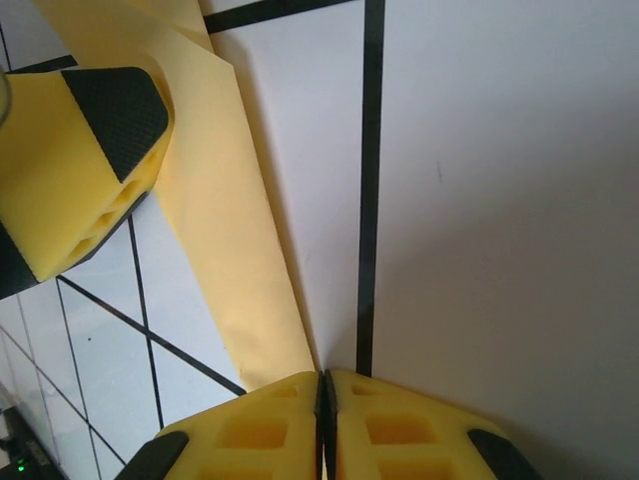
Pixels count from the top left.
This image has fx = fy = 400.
- Which is at a greater distance from the camera, the spot at pixel (395,419) or the long strip near (225,209)?
- The long strip near (225,209)
- Give me the range from the camera to the spot at pixel (339,94).
- 2.9 inches
- Quick one: the spot at pixel (15,345) or the spot at pixel (351,71), which is farther out from the camera?
- The spot at pixel (15,345)
- How much distance separates the camera from the spot at pixel (128,451)?
- 8.1 inches
- Distance of the spot at pixel (476,311) from the lens?
- 2.6 inches
- So how far away from us is the spot at pixel (631,304) in this picture?
- 2.0 inches
